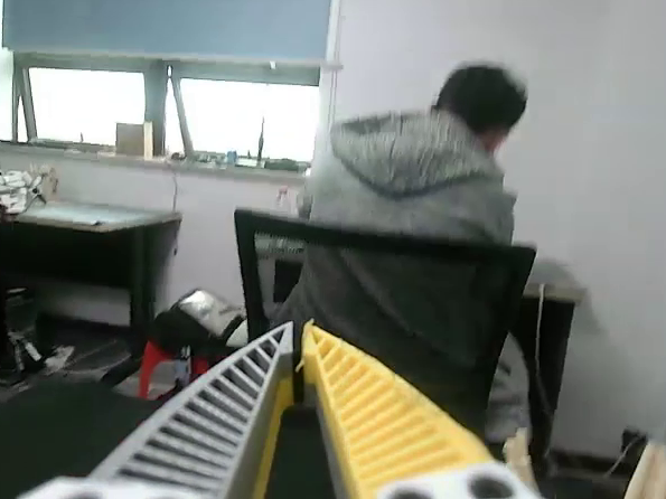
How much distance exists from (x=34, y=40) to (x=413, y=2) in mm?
1810

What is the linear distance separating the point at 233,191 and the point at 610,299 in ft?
5.109

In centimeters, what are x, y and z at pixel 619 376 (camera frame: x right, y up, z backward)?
(87.2, -38.7, -156.9)

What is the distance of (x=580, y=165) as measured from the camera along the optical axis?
164.6 centimetres

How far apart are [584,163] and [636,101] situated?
0.748 feet

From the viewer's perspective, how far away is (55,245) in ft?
7.592

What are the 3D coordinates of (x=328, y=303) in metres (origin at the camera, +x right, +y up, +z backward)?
(-0.007, -0.085, -0.794)

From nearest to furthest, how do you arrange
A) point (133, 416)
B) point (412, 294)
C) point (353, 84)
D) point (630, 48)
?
1. point (133, 416)
2. point (412, 294)
3. point (630, 48)
4. point (353, 84)

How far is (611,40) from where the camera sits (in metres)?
1.594

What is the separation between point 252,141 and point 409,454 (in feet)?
7.463

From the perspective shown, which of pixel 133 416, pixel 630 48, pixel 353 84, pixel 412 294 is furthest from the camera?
pixel 353 84

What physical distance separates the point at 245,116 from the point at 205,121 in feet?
0.660

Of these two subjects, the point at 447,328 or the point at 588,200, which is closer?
the point at 447,328

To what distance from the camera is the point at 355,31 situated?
77.57 inches

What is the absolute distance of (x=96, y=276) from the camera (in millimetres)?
2316

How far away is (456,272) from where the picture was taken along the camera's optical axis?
0.760 m

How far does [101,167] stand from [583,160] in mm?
2100

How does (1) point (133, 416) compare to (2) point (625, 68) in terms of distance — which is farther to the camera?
(2) point (625, 68)

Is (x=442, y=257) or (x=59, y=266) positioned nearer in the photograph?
(x=442, y=257)

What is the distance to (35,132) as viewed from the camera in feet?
8.449

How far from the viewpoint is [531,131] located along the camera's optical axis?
1710 millimetres

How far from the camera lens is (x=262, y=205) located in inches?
90.23

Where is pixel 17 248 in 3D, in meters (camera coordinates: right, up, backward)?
(-1.458, 0.003, -2.351)
